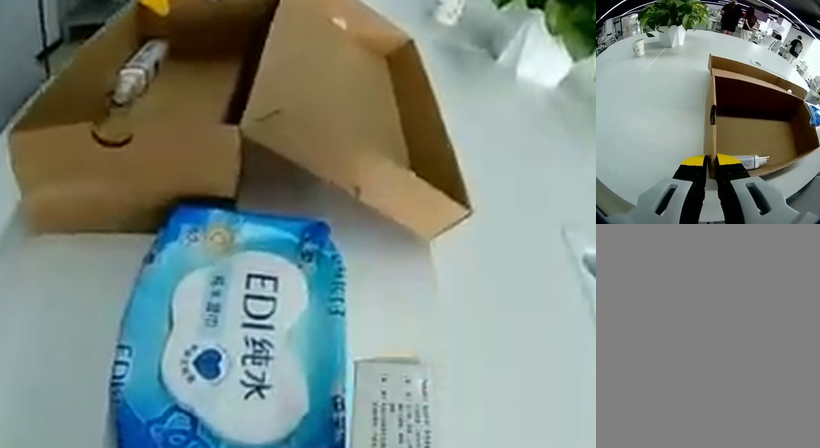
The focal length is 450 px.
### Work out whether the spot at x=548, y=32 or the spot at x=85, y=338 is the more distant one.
The spot at x=548, y=32

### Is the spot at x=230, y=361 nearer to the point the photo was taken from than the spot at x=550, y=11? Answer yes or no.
Yes

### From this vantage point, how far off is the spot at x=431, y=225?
30.3 cm

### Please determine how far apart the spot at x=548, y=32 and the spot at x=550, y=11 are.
9.3 cm

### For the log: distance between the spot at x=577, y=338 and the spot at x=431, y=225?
15.0 cm

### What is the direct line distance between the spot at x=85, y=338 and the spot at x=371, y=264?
19.8 cm

